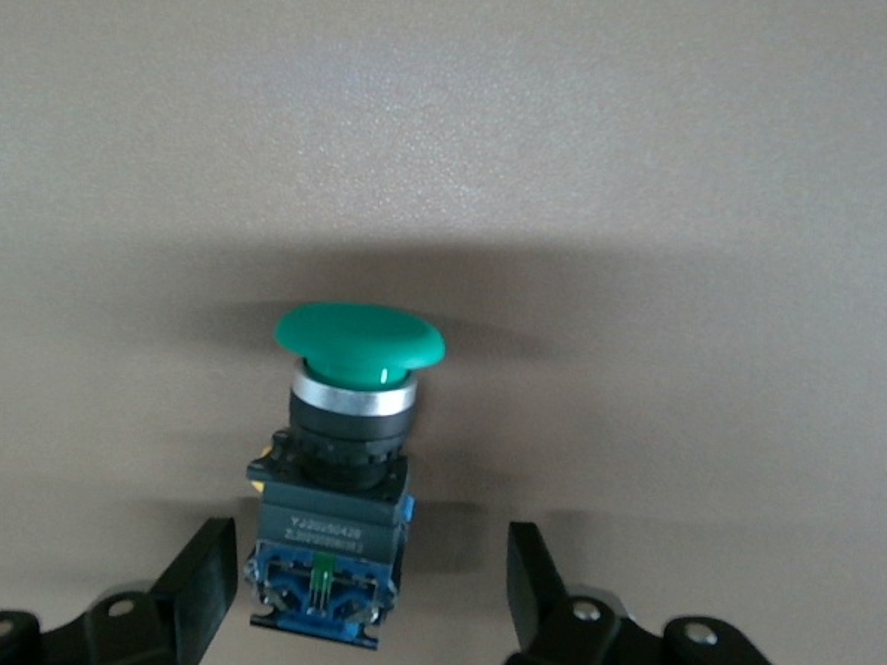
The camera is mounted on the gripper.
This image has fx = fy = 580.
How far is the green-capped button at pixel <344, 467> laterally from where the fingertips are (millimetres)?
left: 6 mm
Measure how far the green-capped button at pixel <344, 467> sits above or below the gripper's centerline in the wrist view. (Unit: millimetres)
up: 33 mm
